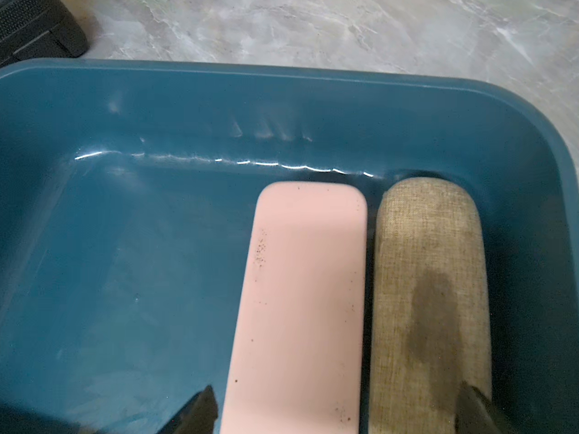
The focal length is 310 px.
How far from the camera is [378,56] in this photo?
0.874 feet

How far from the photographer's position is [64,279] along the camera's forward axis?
0.236 metres

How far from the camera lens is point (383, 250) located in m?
0.168

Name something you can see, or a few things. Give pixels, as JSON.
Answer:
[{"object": "pink glasses case", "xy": [299, 317]}]

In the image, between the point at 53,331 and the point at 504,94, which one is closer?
the point at 504,94

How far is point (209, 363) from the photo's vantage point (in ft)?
0.641

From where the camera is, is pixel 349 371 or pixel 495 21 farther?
pixel 495 21

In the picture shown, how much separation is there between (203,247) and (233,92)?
3.84 inches

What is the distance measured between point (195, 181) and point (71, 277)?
0.106 m

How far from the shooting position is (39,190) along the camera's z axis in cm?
25.4

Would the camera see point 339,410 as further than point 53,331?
No

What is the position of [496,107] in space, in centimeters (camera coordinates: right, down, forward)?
(10.8, -5.3, 15.0)

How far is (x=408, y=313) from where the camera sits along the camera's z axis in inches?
5.89

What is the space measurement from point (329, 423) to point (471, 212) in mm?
131

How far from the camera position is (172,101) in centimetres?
21.4

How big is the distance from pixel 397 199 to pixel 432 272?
45 mm

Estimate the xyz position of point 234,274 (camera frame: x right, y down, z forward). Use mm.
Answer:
(-36, 37, 212)

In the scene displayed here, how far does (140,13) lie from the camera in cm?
34.1
